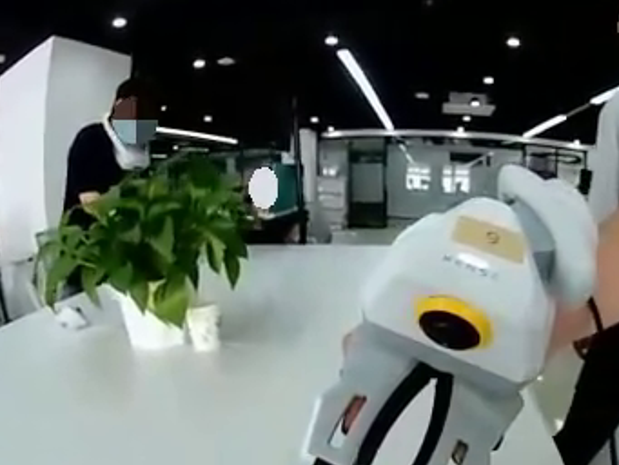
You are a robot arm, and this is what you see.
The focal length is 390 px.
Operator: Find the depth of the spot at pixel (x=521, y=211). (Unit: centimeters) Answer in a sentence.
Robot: From the lens, the spot at pixel (x=521, y=211) is about 13.6 cm away.
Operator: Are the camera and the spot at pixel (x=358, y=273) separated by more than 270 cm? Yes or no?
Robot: no
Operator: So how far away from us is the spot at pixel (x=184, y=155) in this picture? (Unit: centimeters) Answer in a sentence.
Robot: Along the camera's viewing axis, the spot at pixel (x=184, y=155) is 62.4 cm out.
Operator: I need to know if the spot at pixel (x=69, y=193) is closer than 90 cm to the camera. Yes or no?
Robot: no
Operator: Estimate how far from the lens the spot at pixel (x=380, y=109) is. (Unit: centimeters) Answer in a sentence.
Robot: The spot at pixel (x=380, y=109) has a depth from the camera of 494.1 cm.
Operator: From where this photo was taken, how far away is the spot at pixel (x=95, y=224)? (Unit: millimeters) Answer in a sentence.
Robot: In camera coordinates, the spot at pixel (x=95, y=224) has a depth of 538 mm.
